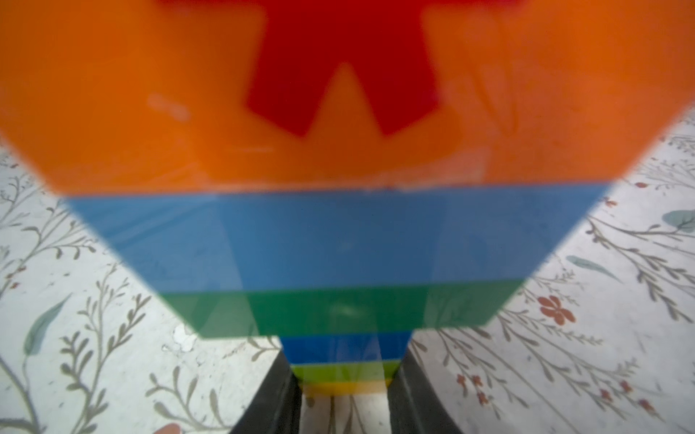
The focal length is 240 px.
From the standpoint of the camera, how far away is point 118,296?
5.12 inches

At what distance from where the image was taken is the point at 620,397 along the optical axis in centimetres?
9.6

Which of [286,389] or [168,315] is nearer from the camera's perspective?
[286,389]

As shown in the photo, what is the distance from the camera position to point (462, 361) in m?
0.105

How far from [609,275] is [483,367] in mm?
92

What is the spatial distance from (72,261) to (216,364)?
0.120 m

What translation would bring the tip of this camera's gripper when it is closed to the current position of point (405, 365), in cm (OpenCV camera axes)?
(1.9, -0.6, -1.9)

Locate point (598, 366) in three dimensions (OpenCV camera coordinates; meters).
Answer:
(0.107, 0.061, 0.103)

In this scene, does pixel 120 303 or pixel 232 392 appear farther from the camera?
pixel 120 303

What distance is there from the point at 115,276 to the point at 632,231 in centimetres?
30.8

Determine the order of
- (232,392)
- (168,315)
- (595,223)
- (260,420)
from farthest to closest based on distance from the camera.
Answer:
(595,223) > (168,315) > (232,392) > (260,420)

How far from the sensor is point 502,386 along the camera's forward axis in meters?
0.099

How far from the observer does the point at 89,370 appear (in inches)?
4.23

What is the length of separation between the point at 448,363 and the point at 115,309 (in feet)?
0.543

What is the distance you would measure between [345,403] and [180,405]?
6.7 cm

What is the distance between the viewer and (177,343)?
4.47 inches

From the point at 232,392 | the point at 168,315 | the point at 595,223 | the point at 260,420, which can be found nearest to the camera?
the point at 260,420

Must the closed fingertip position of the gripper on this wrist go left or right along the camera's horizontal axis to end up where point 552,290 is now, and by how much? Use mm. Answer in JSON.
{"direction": "right", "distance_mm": 107}

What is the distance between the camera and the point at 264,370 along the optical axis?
4.14 inches

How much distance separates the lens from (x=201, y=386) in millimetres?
102

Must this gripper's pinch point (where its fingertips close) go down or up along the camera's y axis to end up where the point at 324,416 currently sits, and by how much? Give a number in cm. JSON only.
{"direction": "down", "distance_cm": 2.3}

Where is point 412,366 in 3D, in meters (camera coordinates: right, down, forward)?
(0.021, 0.045, 0.076)

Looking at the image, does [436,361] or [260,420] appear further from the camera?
[436,361]

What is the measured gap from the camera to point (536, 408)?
94 millimetres

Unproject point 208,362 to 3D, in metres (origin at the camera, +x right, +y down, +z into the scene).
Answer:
(-0.061, 0.062, 0.108)

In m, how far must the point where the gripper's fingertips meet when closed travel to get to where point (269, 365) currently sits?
0.038

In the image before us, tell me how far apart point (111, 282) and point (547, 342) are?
22.5 cm
